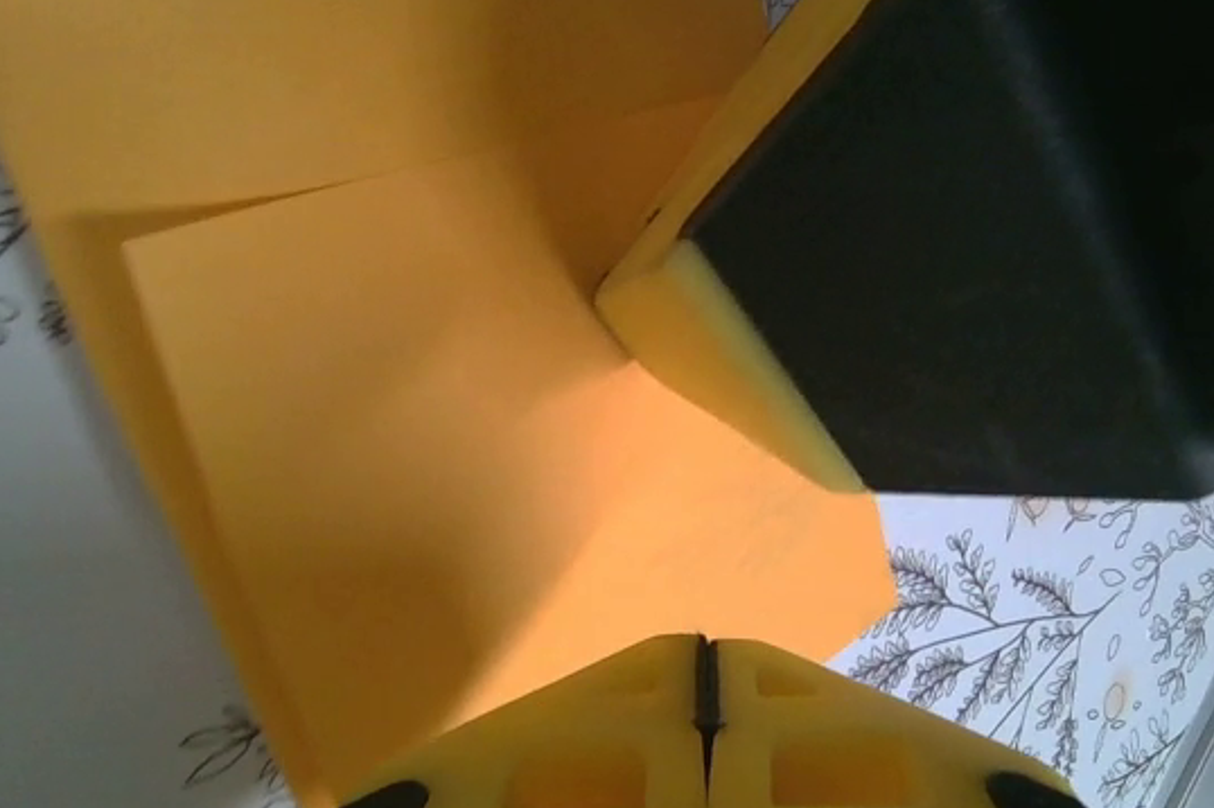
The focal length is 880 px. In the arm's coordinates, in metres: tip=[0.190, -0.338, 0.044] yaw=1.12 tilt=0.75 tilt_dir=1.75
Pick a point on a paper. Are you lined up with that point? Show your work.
Paper: at (468, 504)
Going straight down, the gripper lands at: (568, 611)
Offset right in the picture ≈ -0.015 m
Offset up in the picture ≈ 0.016 m
Picture right, in the arm's axes = (cos(yaw), sin(yaw)) = (cos(1.12), sin(1.12)) = (0.436, 0.900)
Picture up, in the arm's axes = (-sin(yaw), cos(yaw)) = (-0.900, 0.436)
Move = offset right * picture right + offset up * picture up = -0.015 * (0.436, 0.900) + 0.016 * (-0.900, 0.436) = (-0.021, -0.007) m
New position = tip + move = (0.190, -0.338) + (-0.021, -0.007) = (0.169, -0.345) m
Length of the move = sqrt((-0.021)^2 + (-0.007)^2) = 0.022 m
Lined up (within 0.02 m)? 0.022 >= 0.02, so no
